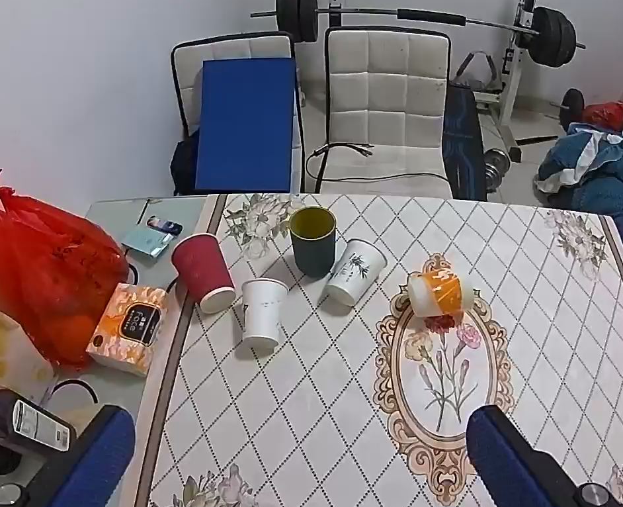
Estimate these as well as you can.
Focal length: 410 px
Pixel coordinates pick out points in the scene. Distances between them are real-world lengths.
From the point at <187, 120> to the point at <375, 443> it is 1.20 m.
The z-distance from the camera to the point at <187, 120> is 1.31 m.
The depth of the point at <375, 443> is 0.49 m.
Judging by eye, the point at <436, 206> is 0.76 m from the camera.
